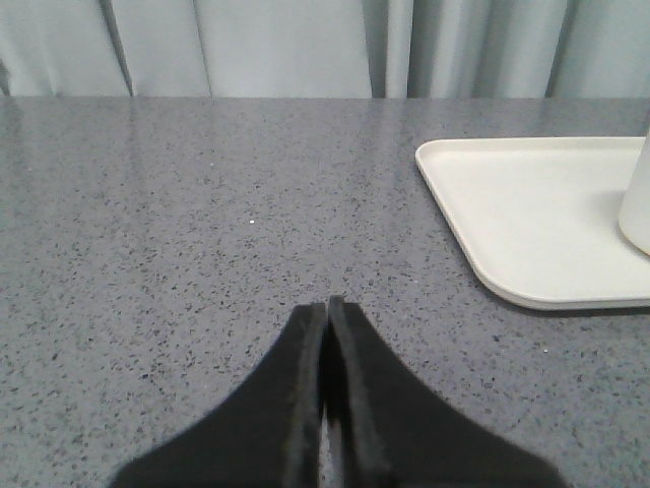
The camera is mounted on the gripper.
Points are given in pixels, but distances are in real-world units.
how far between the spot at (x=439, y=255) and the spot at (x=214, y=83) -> The 3D distance between the spot at (x=439, y=255) and the spot at (x=214, y=83) comes to 36.9 cm.
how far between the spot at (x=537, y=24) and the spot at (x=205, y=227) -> The 3D distance between the spot at (x=537, y=24) and the spot at (x=205, y=227) comes to 44.8 cm.
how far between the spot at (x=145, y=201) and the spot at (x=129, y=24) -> The 3D distance between the spot at (x=145, y=201) and the spot at (x=129, y=24) comes to 26.0 cm.
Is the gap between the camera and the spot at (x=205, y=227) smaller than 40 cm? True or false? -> True
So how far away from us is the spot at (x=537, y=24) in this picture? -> The camera is separated from the spot at (x=537, y=24) by 56.3 cm.
